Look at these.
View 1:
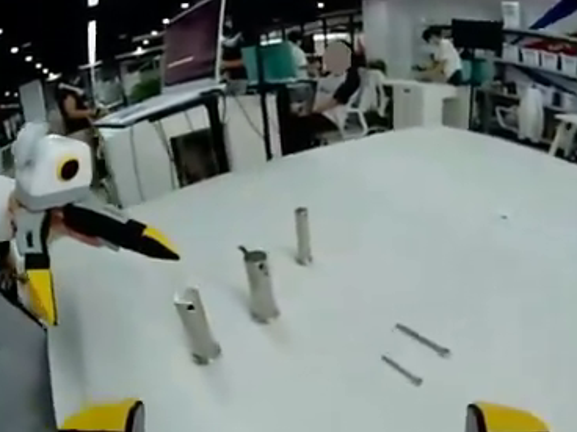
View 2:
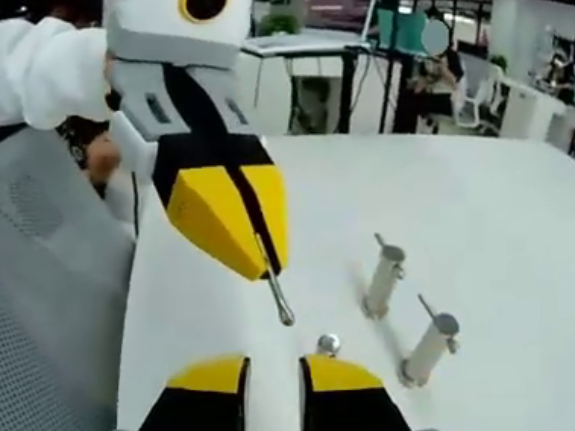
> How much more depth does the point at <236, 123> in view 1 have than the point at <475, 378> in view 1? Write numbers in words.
One hundred ninety-three centimetres.
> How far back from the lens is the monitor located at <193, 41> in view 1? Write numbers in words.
Seventy-six centimetres.
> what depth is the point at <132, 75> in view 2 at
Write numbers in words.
Fourteen centimetres.
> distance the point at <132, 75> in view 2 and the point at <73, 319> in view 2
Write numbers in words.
Nineteen centimetres.
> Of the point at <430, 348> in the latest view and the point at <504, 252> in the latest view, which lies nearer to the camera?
The point at <430, 348> in the latest view.
